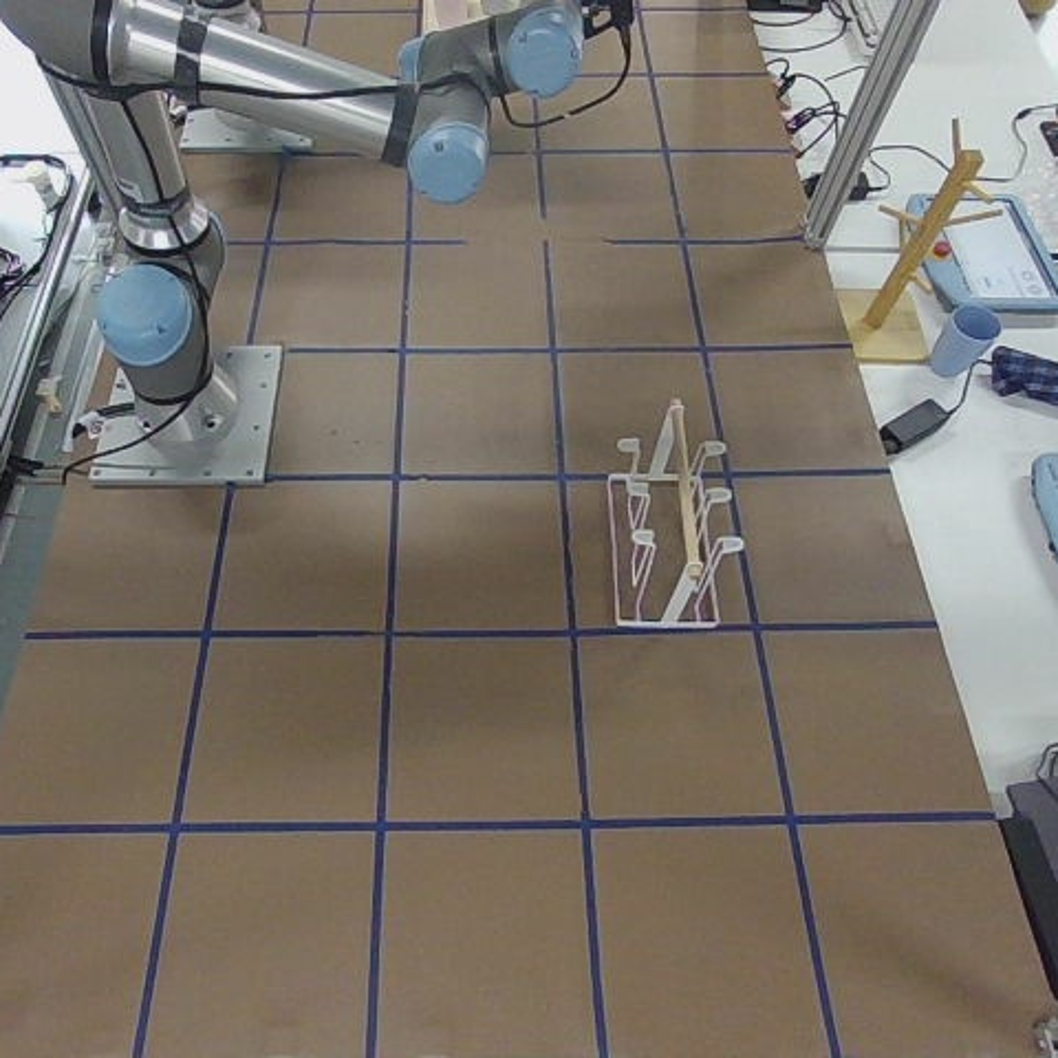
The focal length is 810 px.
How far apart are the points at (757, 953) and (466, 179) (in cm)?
86.2
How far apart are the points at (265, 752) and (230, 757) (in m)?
0.042
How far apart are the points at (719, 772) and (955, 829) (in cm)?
26.7
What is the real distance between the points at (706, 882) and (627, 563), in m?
0.401
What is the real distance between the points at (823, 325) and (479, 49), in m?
0.752
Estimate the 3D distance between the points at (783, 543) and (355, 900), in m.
0.715
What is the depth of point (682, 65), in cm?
167.5
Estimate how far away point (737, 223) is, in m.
1.437
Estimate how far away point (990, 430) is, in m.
1.304
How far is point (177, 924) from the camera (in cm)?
89.4
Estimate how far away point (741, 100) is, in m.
1.620
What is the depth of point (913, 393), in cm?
134.6
